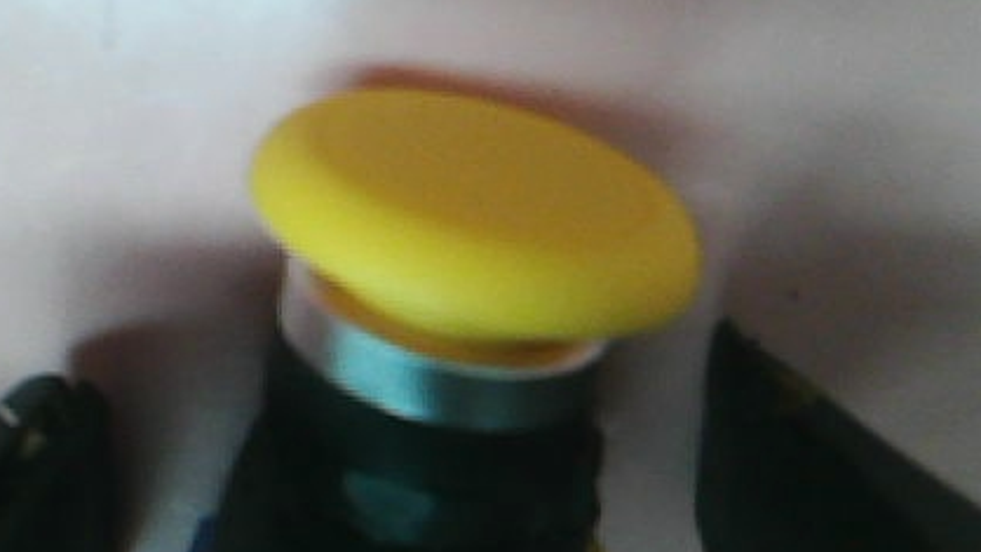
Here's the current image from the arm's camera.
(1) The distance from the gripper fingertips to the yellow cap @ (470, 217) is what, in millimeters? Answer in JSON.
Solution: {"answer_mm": 40}
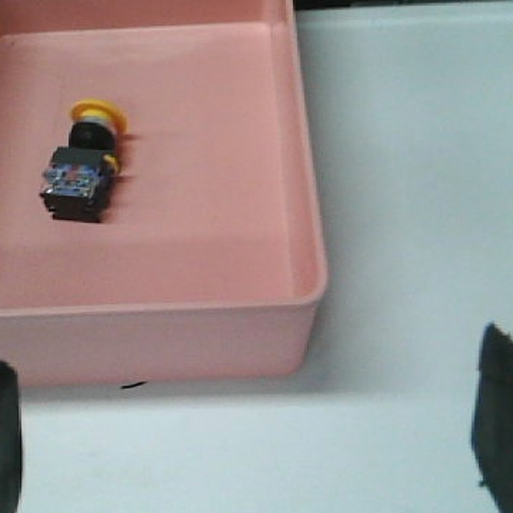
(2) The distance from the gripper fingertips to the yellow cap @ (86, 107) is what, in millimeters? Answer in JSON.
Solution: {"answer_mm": 375}
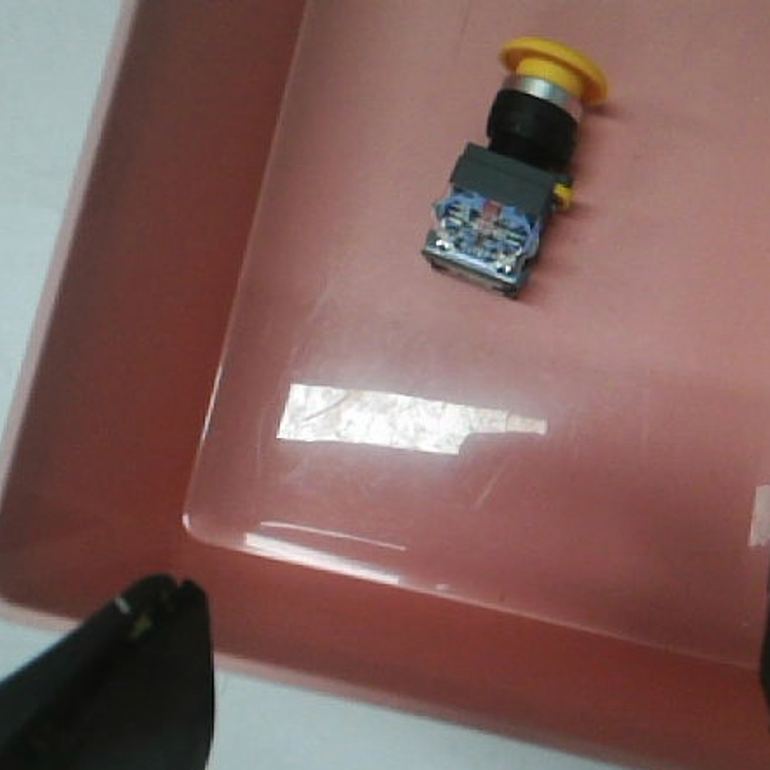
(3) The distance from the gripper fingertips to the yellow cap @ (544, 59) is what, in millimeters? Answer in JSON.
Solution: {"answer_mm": 220}
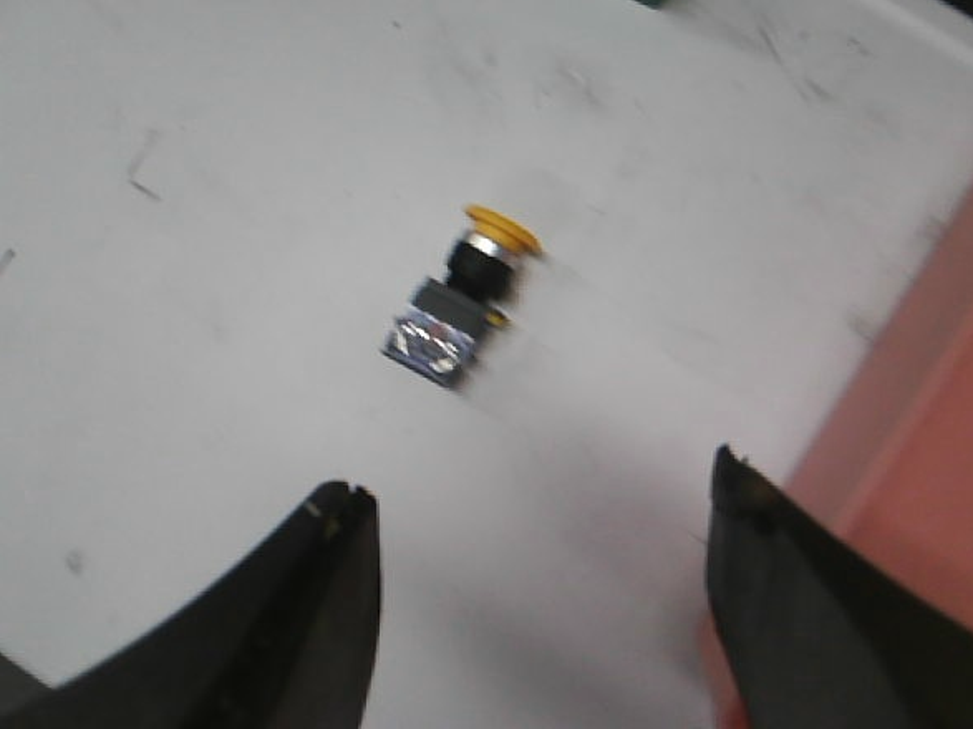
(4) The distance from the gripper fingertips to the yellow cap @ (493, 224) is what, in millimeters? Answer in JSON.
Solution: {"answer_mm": 234}
